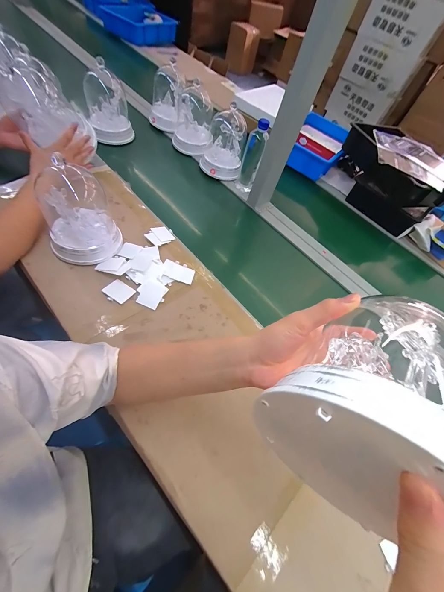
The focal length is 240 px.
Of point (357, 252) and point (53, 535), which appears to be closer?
point (53, 535)

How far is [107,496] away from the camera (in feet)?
1.364

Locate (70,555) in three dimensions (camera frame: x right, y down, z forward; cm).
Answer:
(-22.1, 37.8, 34.5)

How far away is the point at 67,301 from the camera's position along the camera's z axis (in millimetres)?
503

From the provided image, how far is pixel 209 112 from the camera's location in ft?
2.848

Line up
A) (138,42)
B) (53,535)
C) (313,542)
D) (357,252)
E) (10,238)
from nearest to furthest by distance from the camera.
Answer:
(53,535) → (313,542) → (10,238) → (357,252) → (138,42)

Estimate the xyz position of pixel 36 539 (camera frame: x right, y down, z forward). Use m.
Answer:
(-0.219, 0.287, 0.280)

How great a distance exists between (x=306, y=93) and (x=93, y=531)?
976 millimetres

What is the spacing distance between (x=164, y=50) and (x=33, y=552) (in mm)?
2289

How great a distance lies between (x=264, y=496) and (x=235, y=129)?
981mm

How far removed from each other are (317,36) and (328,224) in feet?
2.214

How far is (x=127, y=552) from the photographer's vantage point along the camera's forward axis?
401 millimetres

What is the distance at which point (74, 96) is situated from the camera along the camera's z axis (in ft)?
5.531

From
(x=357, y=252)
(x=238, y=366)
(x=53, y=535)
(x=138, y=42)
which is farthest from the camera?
(x=138, y=42)

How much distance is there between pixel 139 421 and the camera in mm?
413

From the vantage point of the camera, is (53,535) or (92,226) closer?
(53,535)

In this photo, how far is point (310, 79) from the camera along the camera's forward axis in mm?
542

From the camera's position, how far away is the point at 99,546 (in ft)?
1.263

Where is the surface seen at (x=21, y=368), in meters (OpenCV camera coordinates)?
(-0.189, 0.069, 0.224)

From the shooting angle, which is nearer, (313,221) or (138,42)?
(313,221)

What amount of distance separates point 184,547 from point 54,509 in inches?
12.58

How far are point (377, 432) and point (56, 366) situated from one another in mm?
295

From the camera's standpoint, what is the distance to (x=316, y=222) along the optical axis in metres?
1.074
